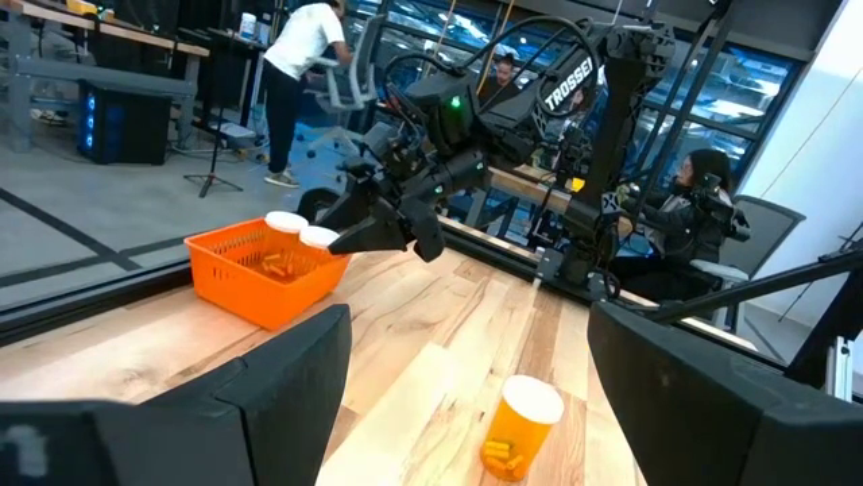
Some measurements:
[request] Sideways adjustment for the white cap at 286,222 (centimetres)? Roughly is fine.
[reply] Roughly 17 centimetres left for the white cap at 286,222.
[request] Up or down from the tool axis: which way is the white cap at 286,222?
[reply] In gripper coordinates, pointing straight at the white cap at 286,222 requires the gripper to move down.
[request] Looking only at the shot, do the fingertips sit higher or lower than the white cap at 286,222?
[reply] The fingertips are lower in the shot.
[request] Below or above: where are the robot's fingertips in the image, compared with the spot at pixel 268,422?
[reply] The robot's fingertips appear above the spot at pixel 268,422 in the image.
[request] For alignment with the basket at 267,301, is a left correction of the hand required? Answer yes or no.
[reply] yes
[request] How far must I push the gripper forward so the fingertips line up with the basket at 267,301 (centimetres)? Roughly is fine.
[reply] Looks like 25 centimetres.
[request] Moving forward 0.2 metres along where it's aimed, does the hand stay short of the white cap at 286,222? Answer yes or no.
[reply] yes
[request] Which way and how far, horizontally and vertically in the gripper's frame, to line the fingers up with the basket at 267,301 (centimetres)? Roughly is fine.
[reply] To line the gripper up with the basket at 267,301 in its own frame, it should move 16 centimetres left and 12 centimetres down.
